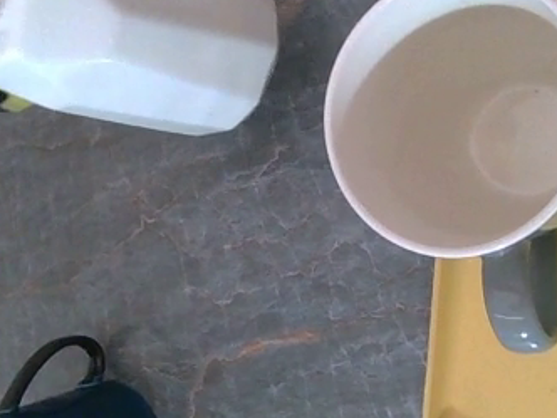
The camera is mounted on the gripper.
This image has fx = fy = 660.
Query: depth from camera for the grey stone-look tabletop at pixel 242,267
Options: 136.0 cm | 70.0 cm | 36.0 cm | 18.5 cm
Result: 36.0 cm
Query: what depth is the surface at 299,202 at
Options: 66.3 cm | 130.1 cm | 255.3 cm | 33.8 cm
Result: 33.8 cm
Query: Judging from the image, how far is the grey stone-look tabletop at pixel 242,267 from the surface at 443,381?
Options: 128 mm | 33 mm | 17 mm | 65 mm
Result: 128 mm
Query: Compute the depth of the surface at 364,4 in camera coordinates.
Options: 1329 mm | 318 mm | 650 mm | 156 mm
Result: 318 mm
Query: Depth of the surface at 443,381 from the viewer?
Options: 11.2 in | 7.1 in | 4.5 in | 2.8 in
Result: 11.2 in
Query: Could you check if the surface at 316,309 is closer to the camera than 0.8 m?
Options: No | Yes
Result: Yes
